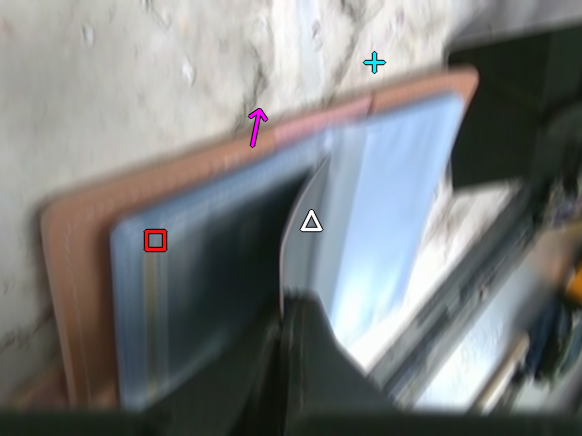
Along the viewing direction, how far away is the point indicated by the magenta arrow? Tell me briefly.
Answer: Roughly 13.9 centimetres from the viewpoint.
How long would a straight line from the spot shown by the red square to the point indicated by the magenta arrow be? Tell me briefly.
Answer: I'd say 4.1 centimetres.
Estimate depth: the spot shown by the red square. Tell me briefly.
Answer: Roughly 12.0 centimetres from the viewpoint.
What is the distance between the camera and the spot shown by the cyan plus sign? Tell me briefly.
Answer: It's about 16.9 centimetres away.
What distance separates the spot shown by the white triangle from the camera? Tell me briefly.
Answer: 16.6 centimetres, roughly.
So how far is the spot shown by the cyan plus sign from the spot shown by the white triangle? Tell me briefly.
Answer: 4.9 centimetres
